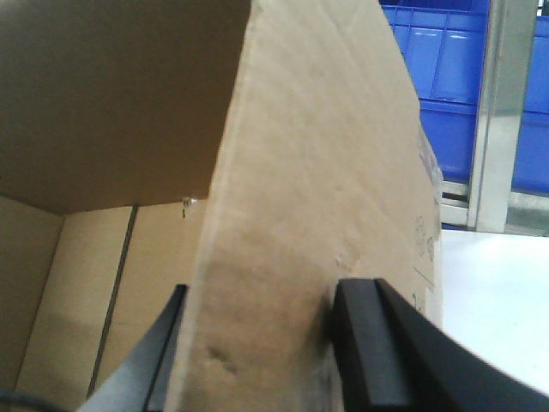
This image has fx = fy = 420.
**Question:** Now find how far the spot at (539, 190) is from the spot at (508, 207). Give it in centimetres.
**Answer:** I'd say 6.1 cm.

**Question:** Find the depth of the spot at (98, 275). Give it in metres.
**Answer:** Around 0.412 m.

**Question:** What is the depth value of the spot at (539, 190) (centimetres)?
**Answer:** It's about 79.0 cm away.

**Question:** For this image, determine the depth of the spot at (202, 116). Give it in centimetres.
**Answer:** 25.6 cm from the camera.

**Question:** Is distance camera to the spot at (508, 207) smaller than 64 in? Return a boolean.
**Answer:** true

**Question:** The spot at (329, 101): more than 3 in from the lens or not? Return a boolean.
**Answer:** true

